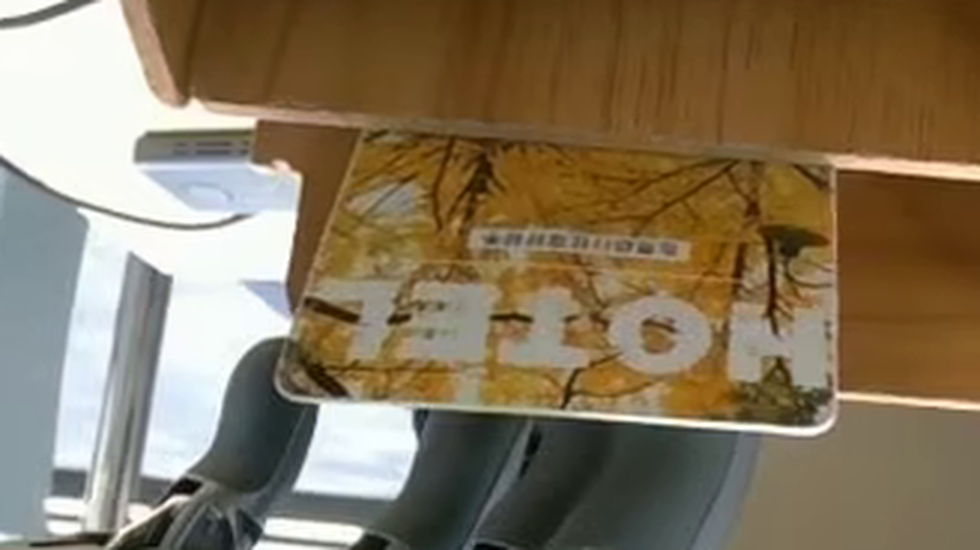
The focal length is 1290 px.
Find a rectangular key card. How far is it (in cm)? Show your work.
Position in the image: (572, 282)
Endpoints: (316, 262), (838, 299)
Size in the image = sqrt((838 - 316)^2 + (299 - 262)^2) = 523 px
Physical size: about 5.7 cm
Distance from the camera = focal length * physical size / size in the image = 1290 * 5.7 / 523 = 14.1 cm
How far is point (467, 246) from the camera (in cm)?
14.4
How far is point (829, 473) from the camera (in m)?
0.344
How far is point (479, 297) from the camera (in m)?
0.138
